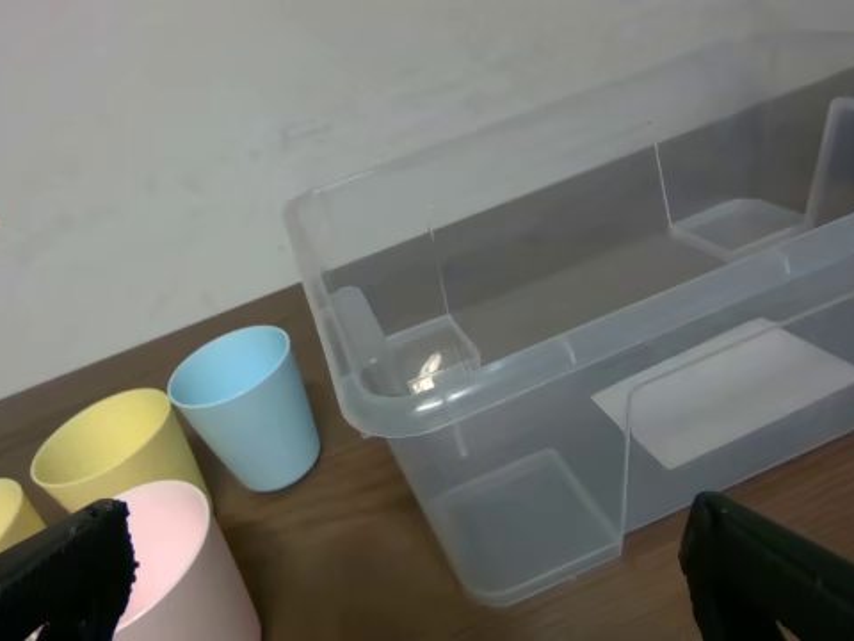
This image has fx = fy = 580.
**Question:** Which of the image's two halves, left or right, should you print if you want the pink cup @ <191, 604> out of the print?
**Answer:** Right

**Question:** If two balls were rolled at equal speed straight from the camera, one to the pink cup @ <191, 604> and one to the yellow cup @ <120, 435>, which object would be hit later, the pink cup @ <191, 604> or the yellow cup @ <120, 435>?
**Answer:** The yellow cup

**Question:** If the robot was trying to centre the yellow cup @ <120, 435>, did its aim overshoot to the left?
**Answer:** No

